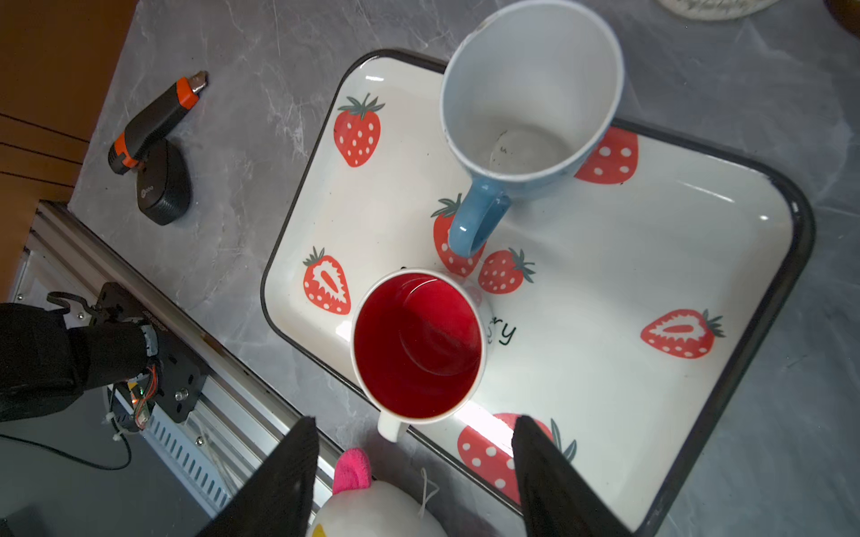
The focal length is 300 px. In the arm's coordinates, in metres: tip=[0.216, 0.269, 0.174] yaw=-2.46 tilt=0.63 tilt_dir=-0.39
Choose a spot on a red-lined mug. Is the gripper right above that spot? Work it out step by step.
Red-lined mug: pixel (422, 332)
Where the gripper would land: (479, 343)
Gap right in the picture ≈ -0.047 m
Gap up in the picture ≈ 0.006 m
Picture right, in the arm's axes = (cos(yaw), sin(yaw)) = (cos(-2.46), sin(-2.46)) = (-0.777, -0.630)
Picture up, in the arm's axes = (-sin(yaw), cos(yaw)) = (0.630, -0.777)
Move = gap right * picture right + gap up * picture up = -0.047 * (-0.777, -0.630) + 0.006 * (0.630, -0.777) = (0.040, 0.025) m
New position = tip + move = (0.216, 0.269) + (0.040, 0.025) = (0.256, 0.294) m
Length of the move = sqrt(0.040^2 + 0.025^2) = 0.047 m
Lined up (within 0.02 m)? 0.047 >= 0.02, so no
